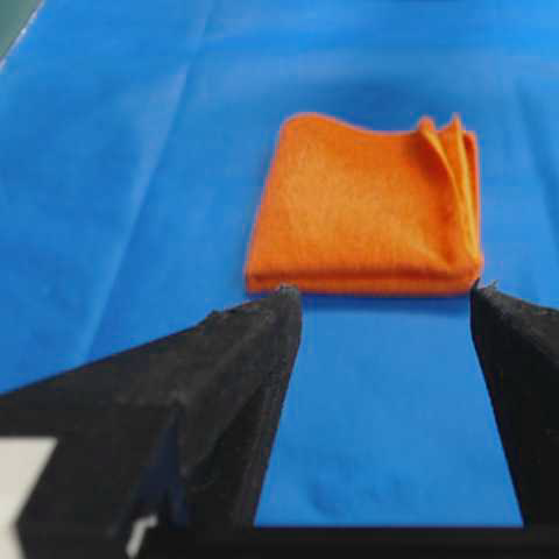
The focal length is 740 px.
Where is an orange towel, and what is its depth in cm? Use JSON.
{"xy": [367, 223], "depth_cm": 45.8}
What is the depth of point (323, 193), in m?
0.474
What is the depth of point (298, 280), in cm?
44.4
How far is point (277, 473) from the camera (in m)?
0.365
